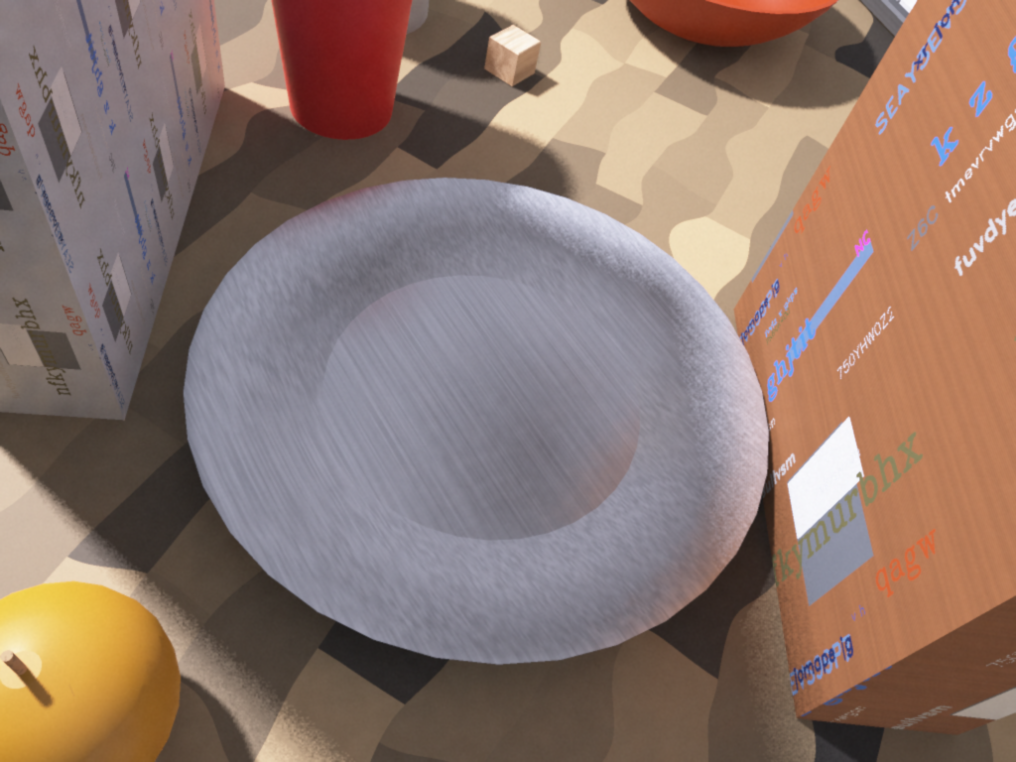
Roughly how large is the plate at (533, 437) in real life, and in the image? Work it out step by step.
Real span ≈ 21.3 cm
Endpoints: (193, 338), (758, 503)
Apparent span = sqrt((758 - 193)^2 + (503 - 338)^2) = 589 px
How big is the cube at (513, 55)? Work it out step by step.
Real span ≈ 2.9 cm
Endpoints: (489, 41), (535, 69)
Apparent span = sqrt((535 - 489)^2 + (69 - 41)^2) = 54 px
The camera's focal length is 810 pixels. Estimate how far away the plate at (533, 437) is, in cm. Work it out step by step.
Depth = focal length * real span / apparent span = 810 * 21.3 / 589 = 29.3 cm
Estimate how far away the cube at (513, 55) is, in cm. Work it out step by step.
Depth = focal length * real span / apparent span = 810 * 2.9 / 54 = 43.5 cm
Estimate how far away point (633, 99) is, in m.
0.461
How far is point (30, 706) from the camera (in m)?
0.183
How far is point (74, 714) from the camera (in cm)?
18.6
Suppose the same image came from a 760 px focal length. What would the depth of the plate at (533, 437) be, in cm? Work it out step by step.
Depth = focal length * real span / apparent span = 760 * 21.3 / 589 = 27.5 cm
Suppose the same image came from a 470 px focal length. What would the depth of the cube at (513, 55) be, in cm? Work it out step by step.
Depth = focal length * real span / apparent span = 470 * 2.9 / 54 = 25.2 cm
